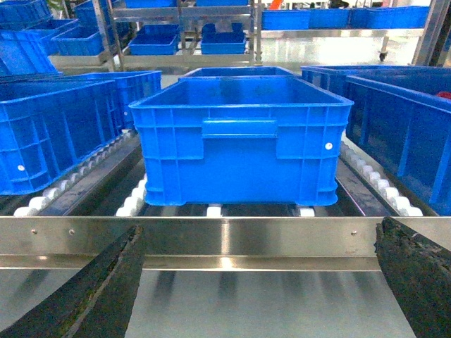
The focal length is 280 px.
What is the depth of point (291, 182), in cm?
43.2
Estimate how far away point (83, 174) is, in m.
0.643
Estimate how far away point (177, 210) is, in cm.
47.7
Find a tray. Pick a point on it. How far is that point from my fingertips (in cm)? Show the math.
Where the fingertips would meet: pixel (250, 240), depth ≈ 10.1 cm
Tray: pixel (239, 140), depth ≈ 40.2 cm
Ahead = object depth - fingertip depth = 40.2 - 10.1 = 30.1 cm
Right of the fingertips ≈ 1.1 cm
Down from the fingertips ≈ -7.6 cm
Total distance = √(ahead² + right² + down²) = √(30.1² + 1.1² + (-7.6)²) = 31.1 cm
